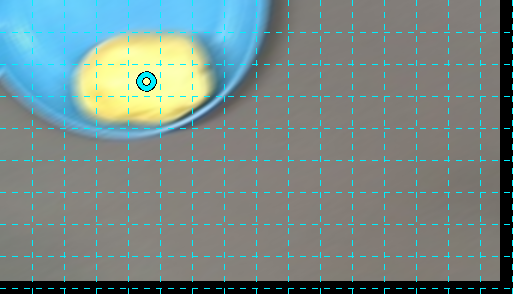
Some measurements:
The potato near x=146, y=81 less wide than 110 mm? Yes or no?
yes
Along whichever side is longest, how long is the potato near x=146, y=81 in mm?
Based on the photo, the length of the potato near x=146, y=81 is estimated at 89 mm.
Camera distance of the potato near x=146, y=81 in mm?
The depth of the potato near x=146, y=81 is 519 mm.
